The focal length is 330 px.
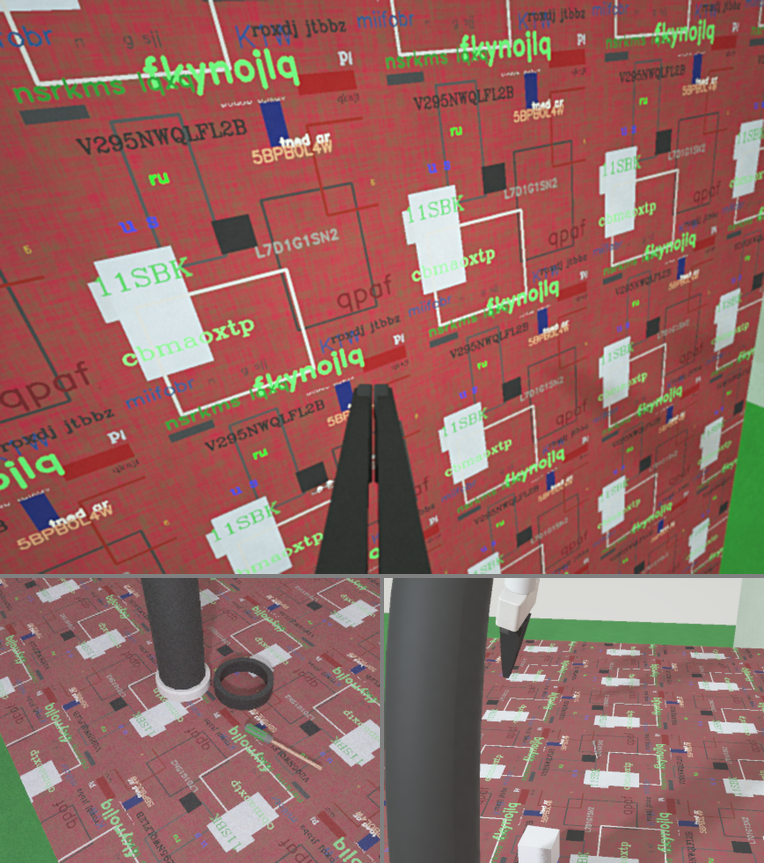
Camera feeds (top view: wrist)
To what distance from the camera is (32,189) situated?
0.186m

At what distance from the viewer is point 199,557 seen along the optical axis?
0.881ft

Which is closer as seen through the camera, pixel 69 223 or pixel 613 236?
pixel 69 223

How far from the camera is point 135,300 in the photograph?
0.215 m

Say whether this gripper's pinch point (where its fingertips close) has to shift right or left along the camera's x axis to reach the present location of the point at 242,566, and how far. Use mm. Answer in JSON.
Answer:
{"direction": "left", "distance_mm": 115}

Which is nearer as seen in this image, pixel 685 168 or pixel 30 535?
pixel 30 535

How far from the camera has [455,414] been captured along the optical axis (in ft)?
1.080

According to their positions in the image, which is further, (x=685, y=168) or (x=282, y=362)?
(x=685, y=168)

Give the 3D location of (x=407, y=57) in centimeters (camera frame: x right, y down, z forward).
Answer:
(1.9, -16.6, 24.0)

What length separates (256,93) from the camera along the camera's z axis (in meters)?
0.213

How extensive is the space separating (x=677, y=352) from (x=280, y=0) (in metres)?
0.572

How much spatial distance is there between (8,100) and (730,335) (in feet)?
2.535

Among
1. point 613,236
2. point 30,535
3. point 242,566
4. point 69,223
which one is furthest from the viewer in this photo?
point 613,236

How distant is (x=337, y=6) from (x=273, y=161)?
0.357 feet

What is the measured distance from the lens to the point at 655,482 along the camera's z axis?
0.491m

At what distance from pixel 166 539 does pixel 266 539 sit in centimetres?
7.7

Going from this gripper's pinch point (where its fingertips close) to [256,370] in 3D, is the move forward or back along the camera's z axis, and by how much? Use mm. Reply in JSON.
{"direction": "forward", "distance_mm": 104}

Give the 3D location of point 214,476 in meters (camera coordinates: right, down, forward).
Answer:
(-0.130, 0.147, 0.258)

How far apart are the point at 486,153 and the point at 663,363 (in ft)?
1.253

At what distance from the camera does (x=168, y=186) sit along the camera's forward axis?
0.681 ft

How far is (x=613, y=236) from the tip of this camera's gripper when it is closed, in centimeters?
33.7

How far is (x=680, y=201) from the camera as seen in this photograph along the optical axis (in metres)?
0.376

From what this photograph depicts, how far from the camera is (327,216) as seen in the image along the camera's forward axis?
0.804ft

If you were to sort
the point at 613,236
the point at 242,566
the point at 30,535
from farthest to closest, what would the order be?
1. the point at 613,236
2. the point at 242,566
3. the point at 30,535

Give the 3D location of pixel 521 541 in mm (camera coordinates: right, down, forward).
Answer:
(173, 313, 411)

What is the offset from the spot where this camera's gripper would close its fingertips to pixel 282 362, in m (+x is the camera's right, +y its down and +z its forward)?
(-0.073, 0.012, 0.110)

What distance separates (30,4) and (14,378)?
20.7 cm
